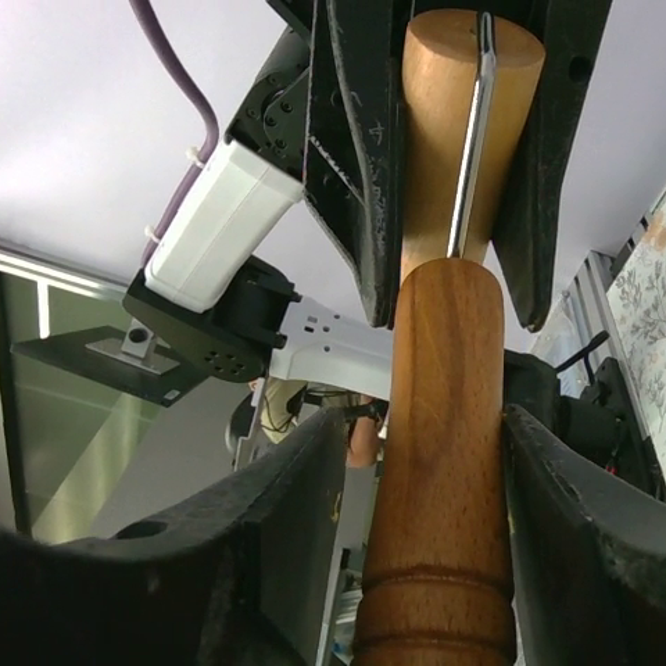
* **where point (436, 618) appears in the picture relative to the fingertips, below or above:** below
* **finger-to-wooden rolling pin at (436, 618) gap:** 2.3 inches
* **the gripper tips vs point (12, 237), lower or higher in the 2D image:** lower
